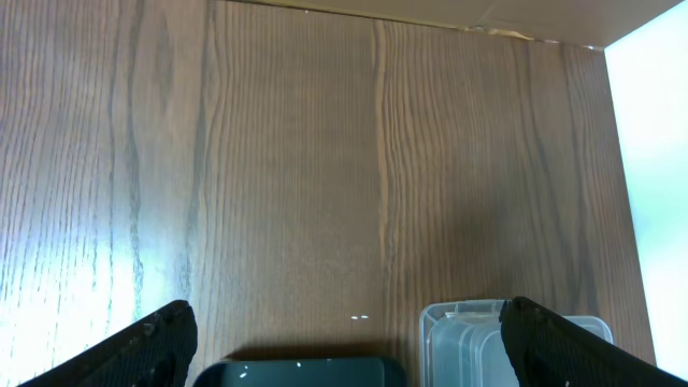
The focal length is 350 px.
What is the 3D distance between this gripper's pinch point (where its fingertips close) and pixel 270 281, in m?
0.269

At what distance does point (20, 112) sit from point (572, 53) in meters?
0.663

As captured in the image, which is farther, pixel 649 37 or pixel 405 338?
pixel 649 37

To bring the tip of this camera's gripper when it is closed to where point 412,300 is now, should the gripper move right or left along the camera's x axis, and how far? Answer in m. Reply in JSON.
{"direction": "right", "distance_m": 0.072}

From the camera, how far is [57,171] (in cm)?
32.4

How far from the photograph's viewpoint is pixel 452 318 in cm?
35.8

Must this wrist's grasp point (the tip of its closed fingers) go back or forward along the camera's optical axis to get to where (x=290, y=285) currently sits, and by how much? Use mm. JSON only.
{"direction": "forward", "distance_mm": 257}

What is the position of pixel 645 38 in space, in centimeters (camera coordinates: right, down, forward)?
(38.7, -20.3, 44.8)

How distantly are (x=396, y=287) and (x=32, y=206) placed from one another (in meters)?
0.356

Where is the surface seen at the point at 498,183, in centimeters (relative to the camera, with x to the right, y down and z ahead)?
(18.6, -1.4, 42.8)

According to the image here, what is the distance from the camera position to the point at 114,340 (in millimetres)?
69

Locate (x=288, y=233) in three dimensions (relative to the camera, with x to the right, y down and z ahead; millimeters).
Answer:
(-60, 40, 361)

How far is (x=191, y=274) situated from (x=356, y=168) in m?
0.200

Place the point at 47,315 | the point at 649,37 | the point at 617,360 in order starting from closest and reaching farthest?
the point at 617,360, the point at 47,315, the point at 649,37

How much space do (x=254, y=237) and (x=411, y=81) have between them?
26.1 cm

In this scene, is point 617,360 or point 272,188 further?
point 272,188

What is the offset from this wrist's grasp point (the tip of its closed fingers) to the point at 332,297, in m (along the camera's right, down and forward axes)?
(-0.014, 0.072, 0.264)

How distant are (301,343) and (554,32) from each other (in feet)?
1.662

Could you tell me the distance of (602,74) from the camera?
498 mm

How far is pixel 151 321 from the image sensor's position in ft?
0.252

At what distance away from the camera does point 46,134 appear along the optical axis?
32.7 centimetres

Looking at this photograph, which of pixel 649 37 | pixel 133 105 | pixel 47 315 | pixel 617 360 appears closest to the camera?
pixel 617 360

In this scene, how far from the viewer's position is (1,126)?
320 millimetres

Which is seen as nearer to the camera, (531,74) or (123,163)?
(123,163)

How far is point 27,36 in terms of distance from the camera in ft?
1.112

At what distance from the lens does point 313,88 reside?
0.396 meters

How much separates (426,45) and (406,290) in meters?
0.301
